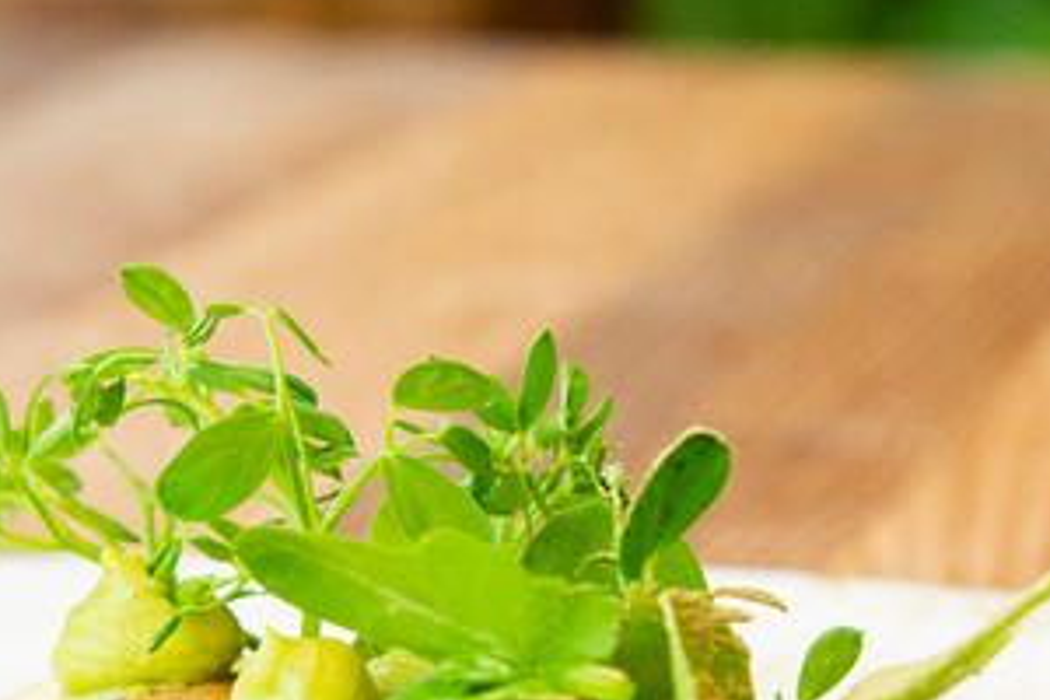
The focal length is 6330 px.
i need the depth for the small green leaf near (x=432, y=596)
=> About 45.5 centimeters.
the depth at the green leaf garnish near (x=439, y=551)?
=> About 45.2 centimeters.
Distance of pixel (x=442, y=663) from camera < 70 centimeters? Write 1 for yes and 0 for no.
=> 1
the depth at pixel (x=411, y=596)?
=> About 45.7 centimeters.
